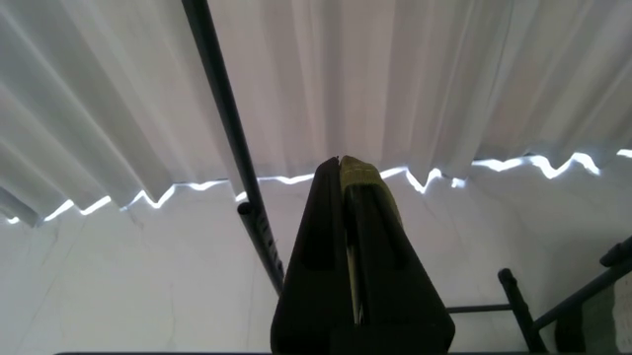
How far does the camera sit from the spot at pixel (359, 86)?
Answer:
43.7 inches.
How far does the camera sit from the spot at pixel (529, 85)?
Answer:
44.0 inches.
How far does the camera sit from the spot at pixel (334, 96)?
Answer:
43.8 inches.
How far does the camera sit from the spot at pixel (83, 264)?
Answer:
49.9 inches.
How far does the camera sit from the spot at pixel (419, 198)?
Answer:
53.9 inches.
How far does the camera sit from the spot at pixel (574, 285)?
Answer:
42.8 inches.
